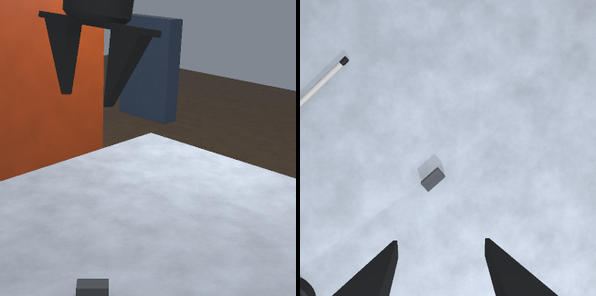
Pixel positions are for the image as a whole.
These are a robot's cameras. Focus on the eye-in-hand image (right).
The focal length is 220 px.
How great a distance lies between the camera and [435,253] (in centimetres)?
37.1

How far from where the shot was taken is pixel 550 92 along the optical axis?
14.36 inches

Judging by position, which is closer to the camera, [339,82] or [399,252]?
[339,82]

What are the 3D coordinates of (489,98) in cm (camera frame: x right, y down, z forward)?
(6.8, -8.1, 35.9)

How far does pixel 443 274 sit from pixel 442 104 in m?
0.286

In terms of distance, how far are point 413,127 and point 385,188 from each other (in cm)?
10.9

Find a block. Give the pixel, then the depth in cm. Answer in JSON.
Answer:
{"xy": [432, 179], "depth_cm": 34.4}

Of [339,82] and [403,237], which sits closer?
[339,82]

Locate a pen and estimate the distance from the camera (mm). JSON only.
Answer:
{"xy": [318, 84], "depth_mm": 331}

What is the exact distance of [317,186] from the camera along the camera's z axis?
349 millimetres

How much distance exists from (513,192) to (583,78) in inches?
8.72

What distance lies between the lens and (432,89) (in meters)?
0.351

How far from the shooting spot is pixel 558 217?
381 mm

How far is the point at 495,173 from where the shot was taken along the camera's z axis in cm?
36.8

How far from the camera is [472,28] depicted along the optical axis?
349 millimetres

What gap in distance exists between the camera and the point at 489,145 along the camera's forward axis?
0.364 meters

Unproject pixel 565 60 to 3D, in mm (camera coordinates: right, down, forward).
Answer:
(192, -143, 363)

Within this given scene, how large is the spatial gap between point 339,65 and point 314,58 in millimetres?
43
